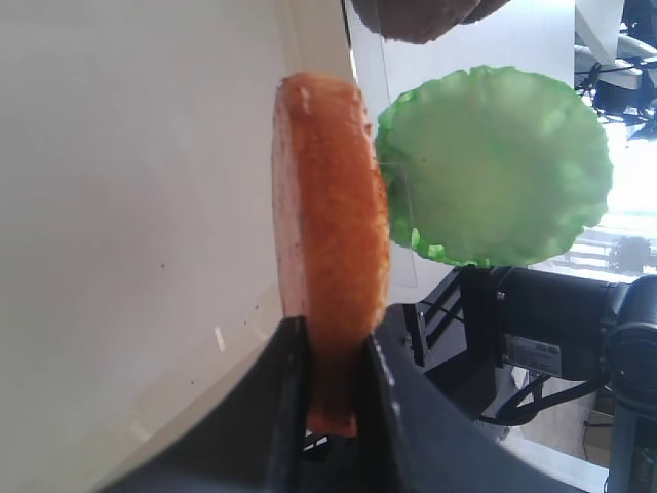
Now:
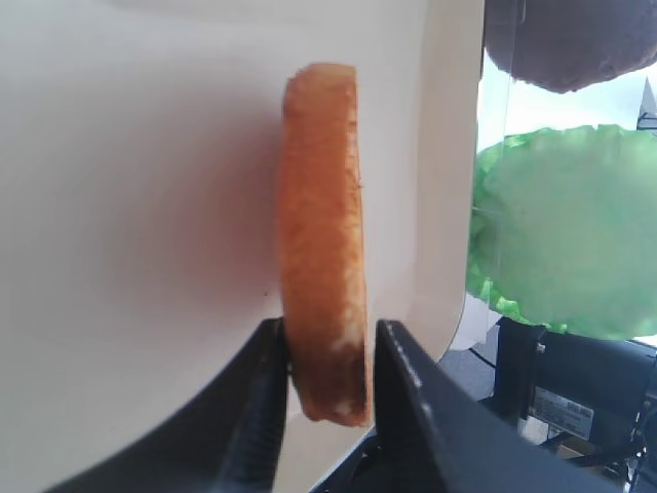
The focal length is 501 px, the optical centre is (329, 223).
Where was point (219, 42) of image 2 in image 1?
[71, 37]
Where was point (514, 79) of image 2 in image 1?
[385, 39]
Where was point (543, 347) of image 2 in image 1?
[503, 295]
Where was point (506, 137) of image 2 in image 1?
[400, 95]
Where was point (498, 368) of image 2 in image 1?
[466, 321]
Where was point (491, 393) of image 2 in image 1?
[465, 348]
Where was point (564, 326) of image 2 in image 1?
[487, 260]
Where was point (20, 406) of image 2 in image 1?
out of view
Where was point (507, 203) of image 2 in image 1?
[410, 154]
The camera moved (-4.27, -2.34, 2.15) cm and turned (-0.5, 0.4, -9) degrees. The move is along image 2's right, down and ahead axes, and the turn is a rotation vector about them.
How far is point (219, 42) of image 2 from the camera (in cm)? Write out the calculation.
In image 1: (71, 37)
Lens distortion: small
With the camera's turn undone = (71, 37) rotated by (0.5, -0.4, 9) degrees = (99, -7)
Disparity in x = 99 − 219 = -120 px
Pixels from centre = 99 − 329 = -230 px
Depth = (focal length × move right − pixels from centre × move ahead) / disparity = (501 × (-4.27) − (-230) × 2.15) / (-120) = (-2139.27 − (-494.5)) / (-120) = -1644.77 / (-120) = 13.7 cm
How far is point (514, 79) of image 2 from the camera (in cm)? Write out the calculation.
In image 1: (385, 39)
Lens distortion: small
With the camera's turn undone = (385, 39) rotated by (0.5, -0.4, 9) degrees = (410, 45)
Disparity in x = 410 − 514 = -104 px
Pixels from centre = 410 − 329 = 81 px
Depth = (focal length × move right − pixels from centre × move ahead) / disparity = (501 × (-4.27) − 81 × 2.15) / (-104) = (-2139.27 − 174.15) / (-104) = -2313.42 / (-104) = 22.2 cm
